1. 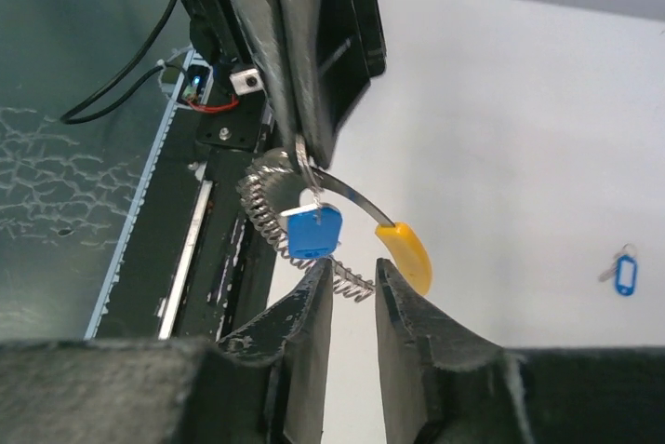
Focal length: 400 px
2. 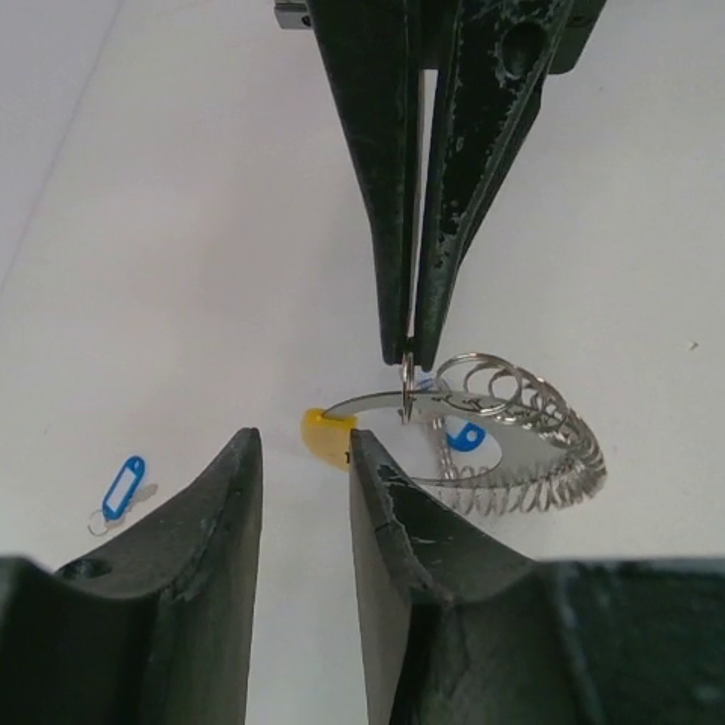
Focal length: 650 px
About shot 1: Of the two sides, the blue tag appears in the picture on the right.
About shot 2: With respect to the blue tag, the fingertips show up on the right side of the frame.
